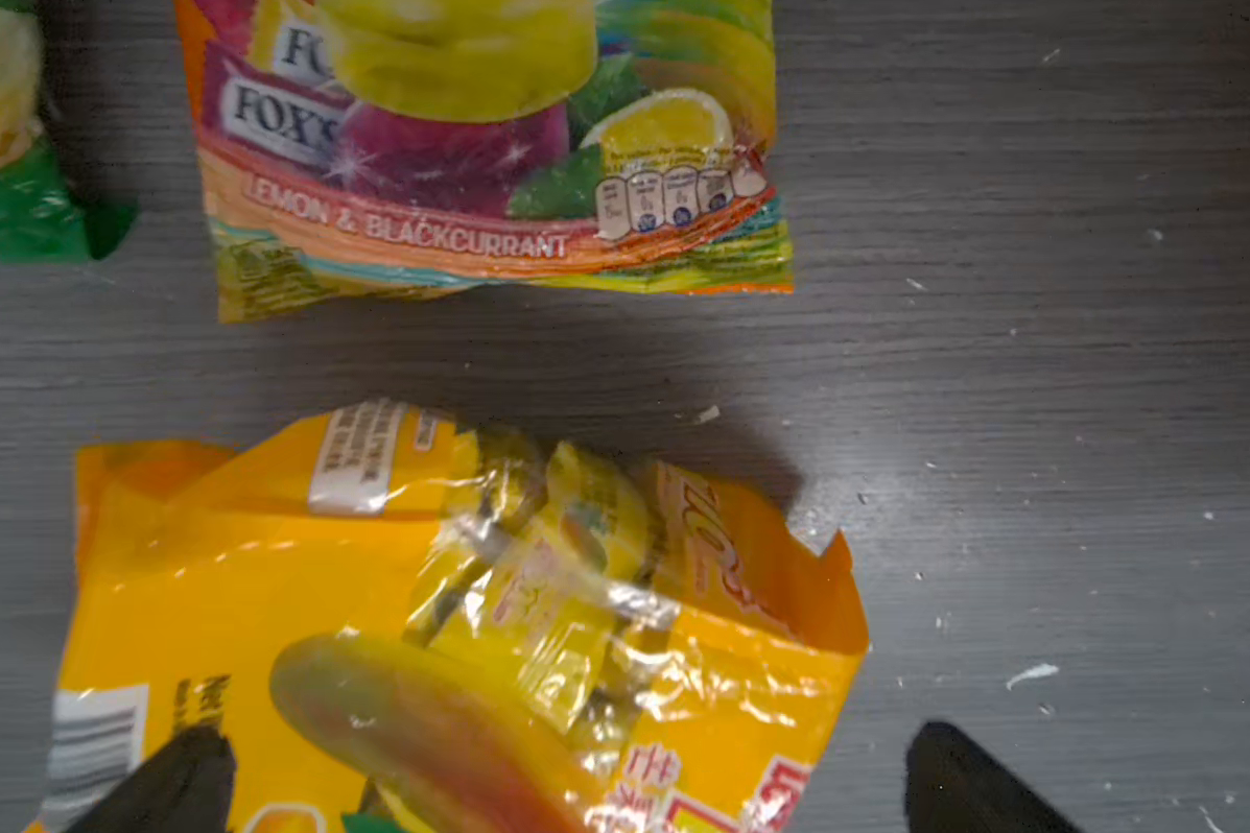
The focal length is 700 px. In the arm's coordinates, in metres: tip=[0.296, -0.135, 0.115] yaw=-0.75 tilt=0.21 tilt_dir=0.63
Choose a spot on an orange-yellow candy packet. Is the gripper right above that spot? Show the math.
Orange-yellow candy packet: at (517, 660)
Spot straight below the gripper: (544, 599)
Gap right in the image ≈ -0.005 m
Gap up in the image ≈ -0.013 m
Image right, in the arm's axes = (cos(yaw), sin(yaw)) = (cos(-0.75), sin(-0.75)) = (0.732, -0.682)
Image up, in the arm's axes = (-sin(yaw), cos(yaw)) = (0.682, 0.732)
Move = gap right · image right + gap up · image up = -0.005 · (0.732, -0.682) + (-0.013) · (0.682, 0.732) = (-0.013, -0.006) m
New position = tip + move = (0.296, -0.135) + (-0.013, -0.006) = (0.283, -0.141) m
Length of the move = √((-0.013)² + (-0.006)²) = 0.014 m
Lined up (within 0.02 m)? 0.014 < 0.02, so yes
